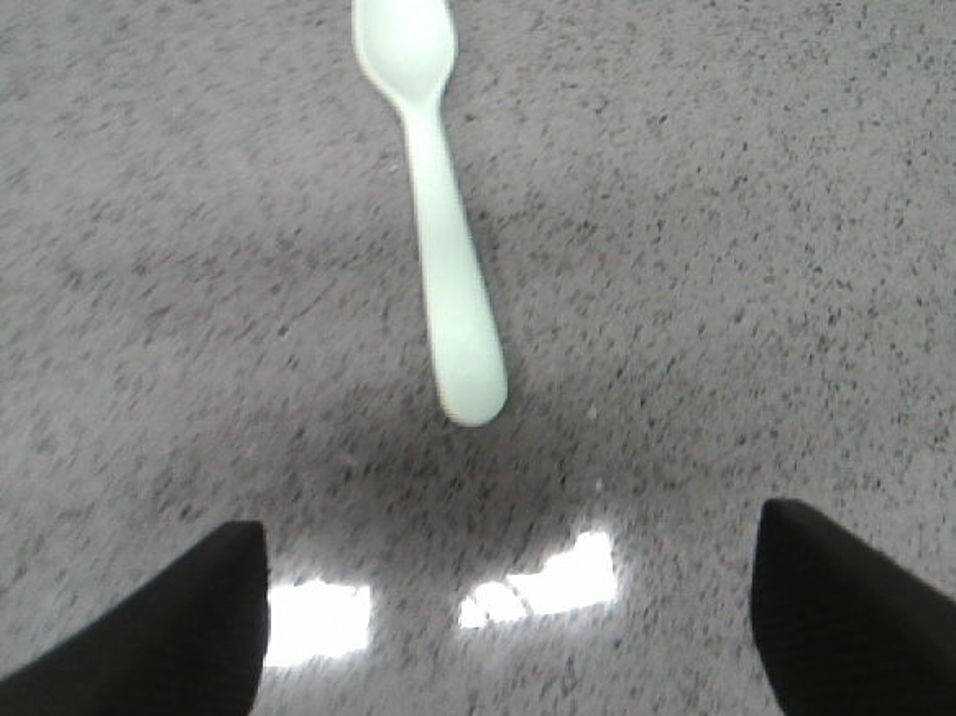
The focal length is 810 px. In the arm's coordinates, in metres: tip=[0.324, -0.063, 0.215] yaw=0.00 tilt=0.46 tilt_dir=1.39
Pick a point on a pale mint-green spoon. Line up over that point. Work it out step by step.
Pale mint-green spoon: pixel (403, 36)
Where the gripper would land: (459, 483)
Offset right in the image ≈ -0.020 m
Offset up in the image ≈ 0.146 m
Image right, in the arm's axes = (cos(yaw), sin(yaw)) = (cos(0.00), sin(0.00)) = (1.000, 0.000)
Image up, in the arm's axes = (-sin(yaw), cos(yaw)) = (0.000, 1.000)
Move = offset right × image right + offset up × image up = -0.020 × (1.000, 0.000) + 0.146 × (0.000, 1.000) = (-0.020, 0.146) m
Target = tip + move = (0.324, -0.063) + (-0.020, 0.146) = (0.304, 0.083) m
Distance to move = √((-0.020)² + 0.146²) = 0.147 m
Lined up before the move (within 0.02 m)? 0.147 ≥ 0.02, so no
